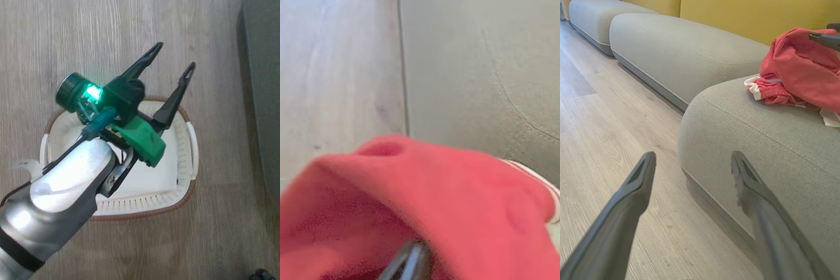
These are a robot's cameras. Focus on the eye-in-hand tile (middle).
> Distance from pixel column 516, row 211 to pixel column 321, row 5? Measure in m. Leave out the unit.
1.253
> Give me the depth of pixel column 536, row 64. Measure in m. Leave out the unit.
0.593
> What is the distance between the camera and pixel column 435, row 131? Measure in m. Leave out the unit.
0.626
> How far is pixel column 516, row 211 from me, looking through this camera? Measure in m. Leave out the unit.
0.118
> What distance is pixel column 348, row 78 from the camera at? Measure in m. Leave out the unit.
1.079
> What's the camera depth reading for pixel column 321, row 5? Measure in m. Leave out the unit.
1.289
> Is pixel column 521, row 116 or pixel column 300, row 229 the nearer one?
pixel column 300, row 229
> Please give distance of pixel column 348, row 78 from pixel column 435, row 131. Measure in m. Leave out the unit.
0.500
